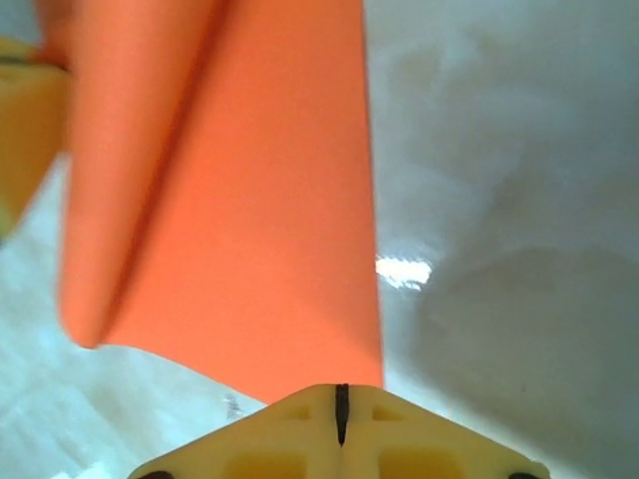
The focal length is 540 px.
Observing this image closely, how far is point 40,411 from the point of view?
0.248 meters

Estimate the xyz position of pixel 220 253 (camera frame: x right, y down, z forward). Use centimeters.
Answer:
(-2.3, 0.3, 12.4)

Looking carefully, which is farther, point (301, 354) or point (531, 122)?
point (301, 354)

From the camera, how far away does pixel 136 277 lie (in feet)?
0.495

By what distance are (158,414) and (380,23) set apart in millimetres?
144

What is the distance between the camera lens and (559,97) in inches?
2.69

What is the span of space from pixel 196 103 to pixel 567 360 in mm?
85

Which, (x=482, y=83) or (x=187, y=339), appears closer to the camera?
(x=482, y=83)

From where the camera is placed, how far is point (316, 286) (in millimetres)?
109

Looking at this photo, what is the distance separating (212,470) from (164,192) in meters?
0.077

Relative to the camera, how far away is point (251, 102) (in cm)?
10.2

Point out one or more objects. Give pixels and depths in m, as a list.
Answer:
- paper (259, 193): 0.110 m

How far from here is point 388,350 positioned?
103mm

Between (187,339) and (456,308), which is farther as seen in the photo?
(187,339)

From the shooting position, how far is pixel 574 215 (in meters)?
0.073

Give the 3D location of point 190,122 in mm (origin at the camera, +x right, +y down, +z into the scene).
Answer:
(-28, -25, 114)

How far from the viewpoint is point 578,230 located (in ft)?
0.240
